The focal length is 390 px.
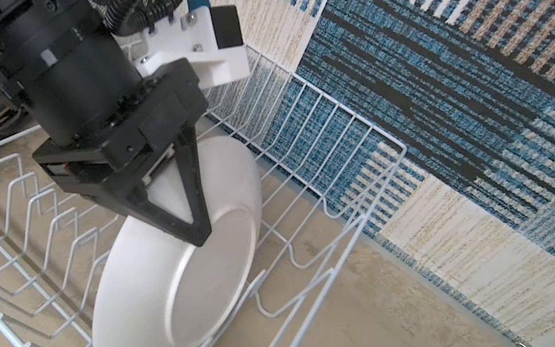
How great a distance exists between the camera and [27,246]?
13.70 inches

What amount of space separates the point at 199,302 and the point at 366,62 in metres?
0.354

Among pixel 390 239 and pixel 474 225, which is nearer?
pixel 474 225

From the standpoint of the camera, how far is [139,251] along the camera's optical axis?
0.717ft

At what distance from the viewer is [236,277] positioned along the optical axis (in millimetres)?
316

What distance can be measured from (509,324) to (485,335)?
0.054m

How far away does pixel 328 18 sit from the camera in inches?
19.65

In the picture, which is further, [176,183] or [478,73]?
[478,73]

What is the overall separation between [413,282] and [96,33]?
48.5 centimetres

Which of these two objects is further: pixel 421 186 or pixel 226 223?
pixel 421 186

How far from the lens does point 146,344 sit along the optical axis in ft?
0.766

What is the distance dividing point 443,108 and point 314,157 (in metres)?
0.172

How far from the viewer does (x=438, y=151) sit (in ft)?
1.668

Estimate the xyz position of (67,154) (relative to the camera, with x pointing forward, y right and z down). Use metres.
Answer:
(0.174, -0.102, -0.009)

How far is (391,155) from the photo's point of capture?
21.02 inches

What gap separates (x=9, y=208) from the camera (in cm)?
36.3

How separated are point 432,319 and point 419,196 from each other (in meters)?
0.143

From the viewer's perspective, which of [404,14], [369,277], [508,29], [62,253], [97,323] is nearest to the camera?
[97,323]

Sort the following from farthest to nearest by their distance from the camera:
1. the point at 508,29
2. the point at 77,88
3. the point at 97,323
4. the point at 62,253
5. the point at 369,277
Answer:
the point at 369,277 → the point at 508,29 → the point at 62,253 → the point at 97,323 → the point at 77,88

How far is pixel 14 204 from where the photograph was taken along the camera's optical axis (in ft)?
1.220

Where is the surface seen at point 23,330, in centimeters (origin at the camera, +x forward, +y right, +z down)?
(30.0, -22.1, 12.8)

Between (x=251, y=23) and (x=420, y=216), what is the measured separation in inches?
13.12

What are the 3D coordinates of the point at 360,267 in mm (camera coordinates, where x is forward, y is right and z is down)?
(513, 101, 113)
